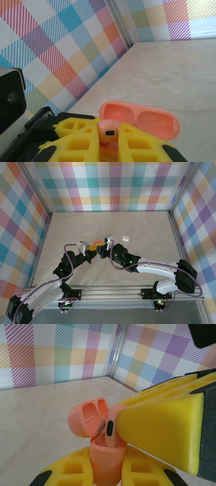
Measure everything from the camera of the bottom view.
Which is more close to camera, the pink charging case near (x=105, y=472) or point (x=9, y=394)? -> the pink charging case near (x=105, y=472)
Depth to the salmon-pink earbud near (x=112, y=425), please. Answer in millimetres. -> 71 millimetres
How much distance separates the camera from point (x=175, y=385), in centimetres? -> 8.7 centimetres
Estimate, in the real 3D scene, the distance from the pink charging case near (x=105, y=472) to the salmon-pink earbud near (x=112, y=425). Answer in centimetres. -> 2.5 centimetres
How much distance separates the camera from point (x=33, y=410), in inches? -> 17.7 inches
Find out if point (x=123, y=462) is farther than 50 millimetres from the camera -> yes
